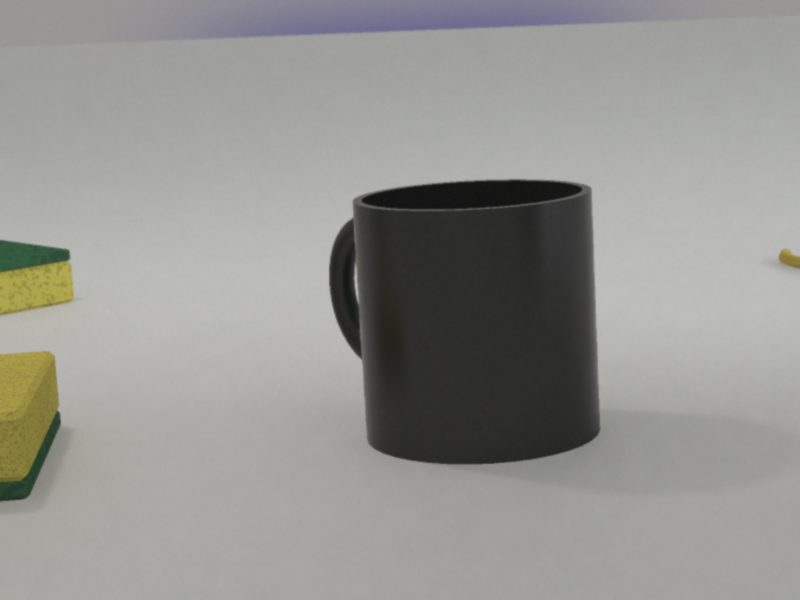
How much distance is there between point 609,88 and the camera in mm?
2317

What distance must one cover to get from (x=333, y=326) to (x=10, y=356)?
7.99 inches

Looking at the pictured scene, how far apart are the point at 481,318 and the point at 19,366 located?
6.83 inches

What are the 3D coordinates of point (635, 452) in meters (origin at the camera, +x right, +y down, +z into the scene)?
(0.077, 0.050, 0.560)

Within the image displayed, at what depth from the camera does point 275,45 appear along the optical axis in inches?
195.12

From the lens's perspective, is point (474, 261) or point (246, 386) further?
point (246, 386)

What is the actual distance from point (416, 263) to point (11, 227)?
2.384 feet

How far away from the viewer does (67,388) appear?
699 millimetres

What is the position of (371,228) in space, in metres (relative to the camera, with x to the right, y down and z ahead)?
(-0.009, -0.023, 0.561)

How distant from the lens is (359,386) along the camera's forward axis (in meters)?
0.67

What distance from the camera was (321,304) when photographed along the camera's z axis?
85.3 centimetres

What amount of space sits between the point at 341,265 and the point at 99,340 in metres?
0.20

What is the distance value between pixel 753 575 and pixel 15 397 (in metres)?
0.25

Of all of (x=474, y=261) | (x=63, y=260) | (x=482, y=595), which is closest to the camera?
(x=482, y=595)

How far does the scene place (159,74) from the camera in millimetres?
3510

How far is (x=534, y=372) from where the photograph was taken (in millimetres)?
554

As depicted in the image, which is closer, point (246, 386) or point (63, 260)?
point (246, 386)

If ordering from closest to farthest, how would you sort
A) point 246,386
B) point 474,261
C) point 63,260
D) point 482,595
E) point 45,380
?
point 482,595 < point 474,261 < point 45,380 < point 246,386 < point 63,260

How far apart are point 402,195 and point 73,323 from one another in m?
0.28

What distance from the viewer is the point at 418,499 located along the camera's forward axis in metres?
0.52

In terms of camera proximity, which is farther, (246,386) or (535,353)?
(246,386)

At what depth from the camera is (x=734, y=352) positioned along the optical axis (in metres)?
0.70

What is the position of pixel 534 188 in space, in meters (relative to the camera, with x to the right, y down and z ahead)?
(0.048, -0.040, 0.609)
